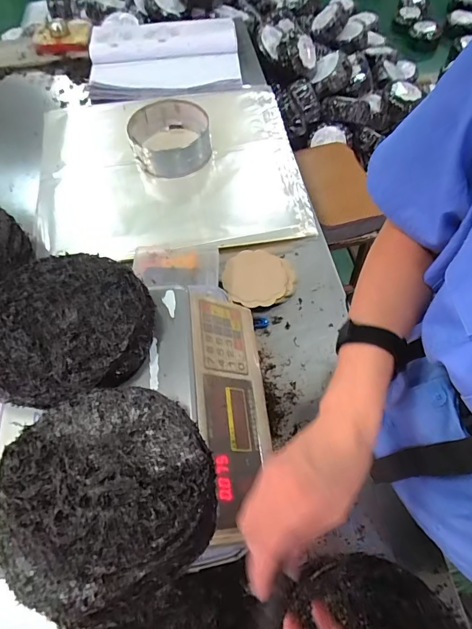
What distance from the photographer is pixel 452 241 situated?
327 mm

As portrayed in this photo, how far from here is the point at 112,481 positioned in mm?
389

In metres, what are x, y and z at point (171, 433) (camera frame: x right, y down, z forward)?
(-0.067, 0.125, 0.420)

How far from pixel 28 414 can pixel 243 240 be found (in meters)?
0.609

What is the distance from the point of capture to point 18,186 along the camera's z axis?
3.948 feet

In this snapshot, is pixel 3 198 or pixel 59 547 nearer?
pixel 59 547

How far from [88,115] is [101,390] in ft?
3.649

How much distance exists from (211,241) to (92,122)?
0.623 metres

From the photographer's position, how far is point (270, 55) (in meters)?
1.825

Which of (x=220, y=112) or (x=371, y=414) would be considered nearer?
(x=371, y=414)

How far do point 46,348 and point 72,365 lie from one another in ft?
0.145

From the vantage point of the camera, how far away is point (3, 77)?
1.372m

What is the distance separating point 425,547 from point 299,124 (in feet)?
5.580

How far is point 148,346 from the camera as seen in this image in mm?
501

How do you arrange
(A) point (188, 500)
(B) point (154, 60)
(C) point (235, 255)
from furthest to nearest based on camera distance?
(B) point (154, 60) → (C) point (235, 255) → (A) point (188, 500)

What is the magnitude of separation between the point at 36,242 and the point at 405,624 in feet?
3.458

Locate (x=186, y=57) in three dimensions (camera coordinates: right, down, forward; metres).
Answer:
(-0.166, -0.865, 1.345)

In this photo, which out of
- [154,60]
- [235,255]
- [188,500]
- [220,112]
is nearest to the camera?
[188,500]

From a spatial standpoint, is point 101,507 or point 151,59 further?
point 151,59

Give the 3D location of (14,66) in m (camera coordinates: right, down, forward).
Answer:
(-0.748, -0.838, 1.378)

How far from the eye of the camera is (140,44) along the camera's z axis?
4.490 ft

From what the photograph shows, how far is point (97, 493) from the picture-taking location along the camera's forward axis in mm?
381

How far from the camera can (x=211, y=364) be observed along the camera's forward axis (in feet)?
1.795
